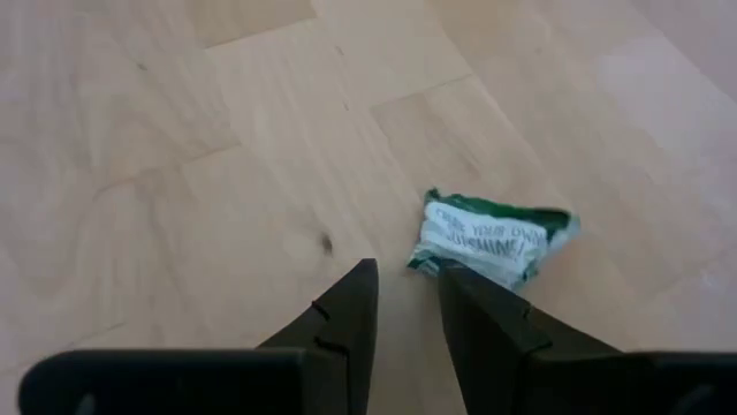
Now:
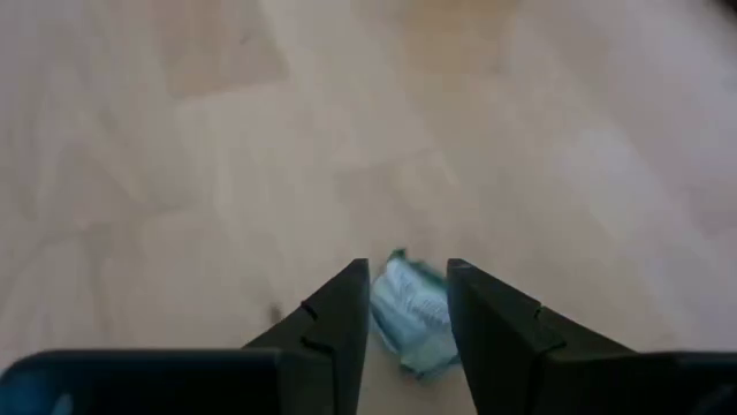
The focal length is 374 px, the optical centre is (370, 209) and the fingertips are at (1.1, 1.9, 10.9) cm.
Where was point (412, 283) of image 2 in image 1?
[457, 218]
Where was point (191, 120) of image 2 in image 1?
[224, 65]
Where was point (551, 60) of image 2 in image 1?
out of view
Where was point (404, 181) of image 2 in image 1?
[441, 110]
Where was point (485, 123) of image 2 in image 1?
[521, 46]
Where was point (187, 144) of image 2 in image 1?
[222, 89]
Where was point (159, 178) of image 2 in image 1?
[199, 123]
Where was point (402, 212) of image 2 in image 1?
[441, 141]
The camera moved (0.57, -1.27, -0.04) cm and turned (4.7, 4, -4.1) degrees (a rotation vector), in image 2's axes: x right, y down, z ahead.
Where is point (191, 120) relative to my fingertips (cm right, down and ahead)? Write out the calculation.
Match in image 1: (224, 65)
Lens distortion: small
With the camera's turn undone = (224, 65) rotated by (-4.7, -4, 4.1) degrees = (208, 85)
Shift in y = 85 − 120 = -35 px
Pixels from centre = 85 − 209 = -124 px
Depth = (focal length × move down − pixels from centre × move ahead) / shift = (374 × (-1.27) − (-124) × (-0.04)) / (-35) = (-474.98 − 4.96) / (-35) = -479.94 / (-35) = 13.7 cm
Right of the camera = (x − centre x) × depth / focal length = (191 − 370) × 13.7 / 374 = -6.6 cm
Down from the camera = (y − centre y) × depth / focal length = (120 − 209) × 13.7 / 374 = -3.3 cm
Offset = (right, down, depth) − fingertips = (-6.6, -3.3, 13.7) − (1.1, 1.9, 10.9) = (-7.7, -5.2, 2.8) cm
Is that point where the fingertips would close? no
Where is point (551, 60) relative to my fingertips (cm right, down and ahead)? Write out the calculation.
Match in image 1: out of view, so can't triangulate
Depth ≈ 18.7 cm
Right of the camera = (x − centre x) × depth / focal length = (551 − 370) × 18.7 / 374 = 9.0 cm
Down from the camera = (y − centre y) × depth / focal length = (60 − 209) × 18.7 / 374 = -7.4 cm
Offset = (right, down, depth) − fingertips = (9.0, -7.4, 18.7) − (1.1, 1.9, 10.9) = (7.9, -9.3, 7.8) cm
Is that point where the fingertips would close? no
